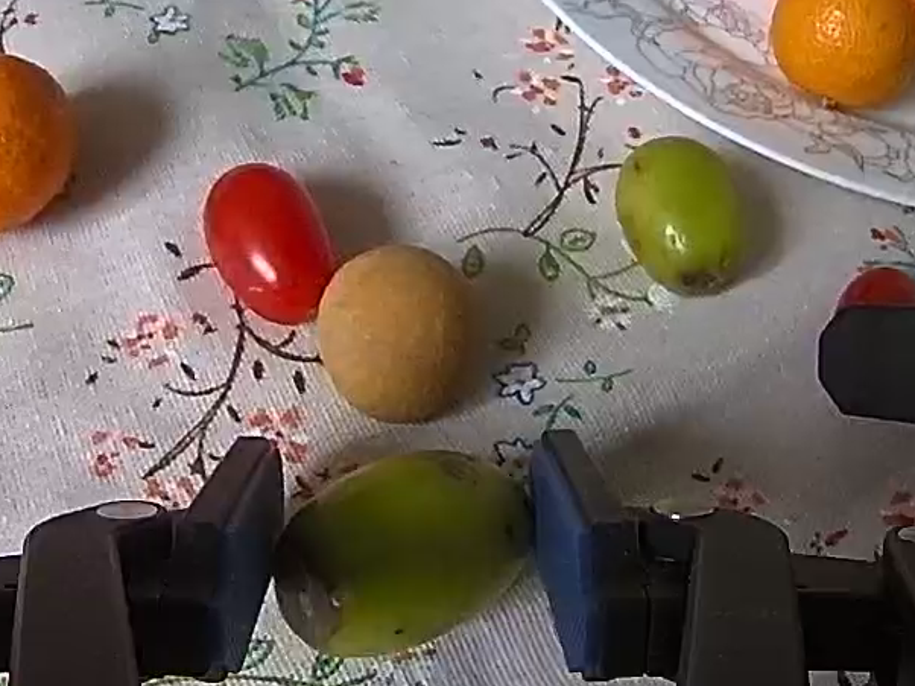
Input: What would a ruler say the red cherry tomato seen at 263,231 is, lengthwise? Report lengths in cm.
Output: around 3.0 cm
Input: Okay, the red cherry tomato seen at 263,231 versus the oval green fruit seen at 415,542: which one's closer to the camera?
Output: the oval green fruit
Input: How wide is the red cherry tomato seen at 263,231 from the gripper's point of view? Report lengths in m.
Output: around 0.021 m
